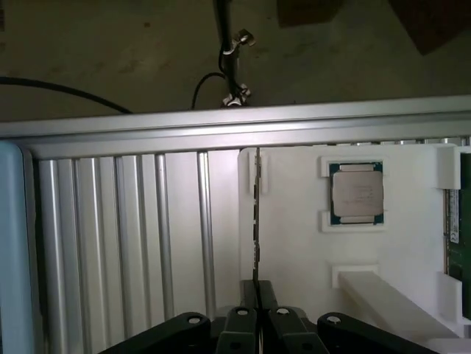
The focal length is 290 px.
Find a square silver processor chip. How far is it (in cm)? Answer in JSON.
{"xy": [357, 184], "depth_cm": 24.1}
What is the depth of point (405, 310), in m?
0.171
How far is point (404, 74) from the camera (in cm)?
110.9
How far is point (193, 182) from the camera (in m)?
0.267
